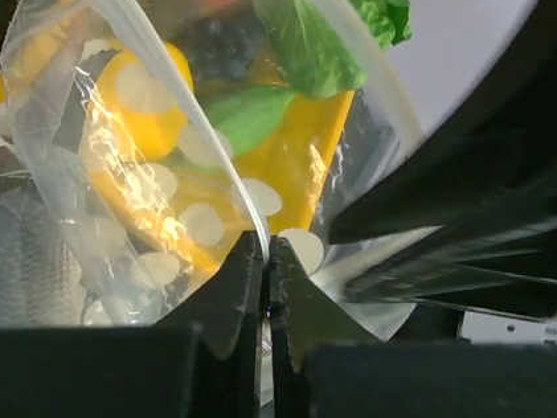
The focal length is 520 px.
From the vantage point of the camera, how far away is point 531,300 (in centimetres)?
19.3

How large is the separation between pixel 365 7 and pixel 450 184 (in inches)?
8.91

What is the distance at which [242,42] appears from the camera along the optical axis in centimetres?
37.1

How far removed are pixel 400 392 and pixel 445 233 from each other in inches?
5.75

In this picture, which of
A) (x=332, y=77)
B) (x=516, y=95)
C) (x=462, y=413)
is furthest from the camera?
(x=332, y=77)

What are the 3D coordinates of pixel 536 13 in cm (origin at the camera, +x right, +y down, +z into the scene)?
(8.5, -6.5, 16.7)

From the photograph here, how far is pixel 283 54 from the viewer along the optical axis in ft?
1.276

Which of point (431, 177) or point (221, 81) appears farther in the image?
point (221, 81)

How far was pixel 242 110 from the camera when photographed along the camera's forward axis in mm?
378

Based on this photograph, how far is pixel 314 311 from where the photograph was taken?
0.089 m

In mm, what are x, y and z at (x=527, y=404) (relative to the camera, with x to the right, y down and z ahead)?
(15, 12, 32)

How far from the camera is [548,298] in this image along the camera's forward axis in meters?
0.191

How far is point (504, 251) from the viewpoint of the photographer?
0.177m

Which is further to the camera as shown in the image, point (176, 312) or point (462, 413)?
point (176, 312)

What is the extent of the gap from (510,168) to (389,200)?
4.5 cm

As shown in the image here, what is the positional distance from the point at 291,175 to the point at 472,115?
259 mm

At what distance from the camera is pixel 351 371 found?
1.29 inches

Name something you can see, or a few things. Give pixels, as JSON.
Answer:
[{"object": "zip strip", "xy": [252, 212]}]
